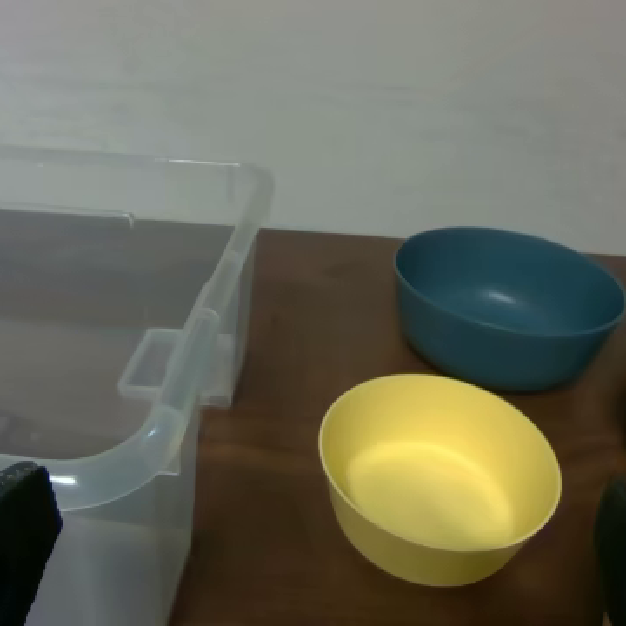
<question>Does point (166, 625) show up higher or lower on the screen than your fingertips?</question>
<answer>Lower.</answer>
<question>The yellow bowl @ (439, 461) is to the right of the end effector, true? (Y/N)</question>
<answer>Y.</answer>
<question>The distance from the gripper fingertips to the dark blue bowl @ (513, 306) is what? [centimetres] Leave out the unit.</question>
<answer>43.0</answer>
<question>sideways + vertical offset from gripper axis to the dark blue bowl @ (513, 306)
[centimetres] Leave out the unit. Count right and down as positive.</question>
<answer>[16.8, 12.8]</answer>
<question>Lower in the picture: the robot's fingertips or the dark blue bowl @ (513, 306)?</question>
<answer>The robot's fingertips.</answer>
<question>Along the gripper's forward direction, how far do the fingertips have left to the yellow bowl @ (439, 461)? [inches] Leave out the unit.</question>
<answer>7.6</answer>
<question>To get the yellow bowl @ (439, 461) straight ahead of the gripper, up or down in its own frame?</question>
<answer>down</answer>
